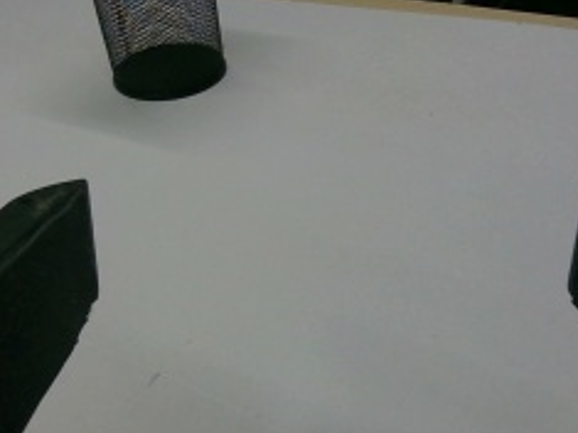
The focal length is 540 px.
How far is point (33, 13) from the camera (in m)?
0.515
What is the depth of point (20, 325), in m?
0.068
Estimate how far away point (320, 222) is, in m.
0.261
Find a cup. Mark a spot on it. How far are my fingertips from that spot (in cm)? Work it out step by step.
Where the fingertips would meet: at (326, 209), depth ≈ 11.2 cm
Cup: at (153, 11), depth ≈ 32.8 cm
Forward = object depth − fingertip depth = 32.8 − 11.2 = 21.6 cm
Right of the fingertips ≈ -8.9 cm
Down from the fingertips ≈ -10.6 cm
Total distance = √(forward² + right² + down²) = √(21.6² + (-8.9)² + (-10.6)²) = 25.7 cm
